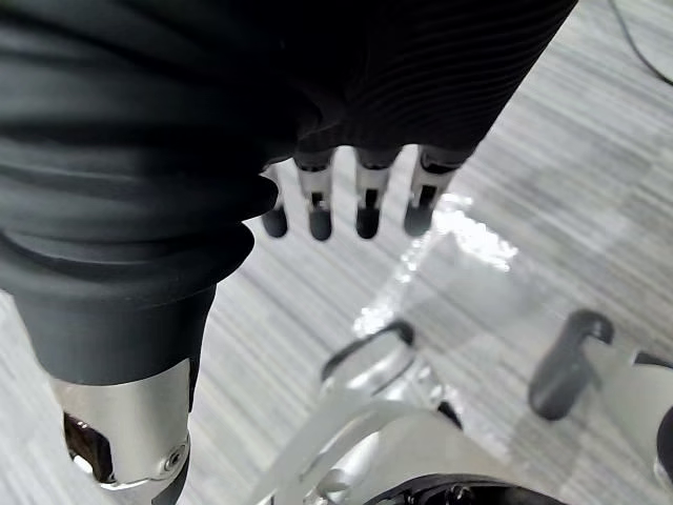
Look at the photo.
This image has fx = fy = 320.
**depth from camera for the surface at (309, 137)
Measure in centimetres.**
9

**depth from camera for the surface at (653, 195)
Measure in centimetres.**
50

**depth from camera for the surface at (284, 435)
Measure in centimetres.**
61

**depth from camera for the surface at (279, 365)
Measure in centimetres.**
62

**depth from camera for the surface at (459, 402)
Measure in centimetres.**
54

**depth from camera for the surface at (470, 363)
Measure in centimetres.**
54

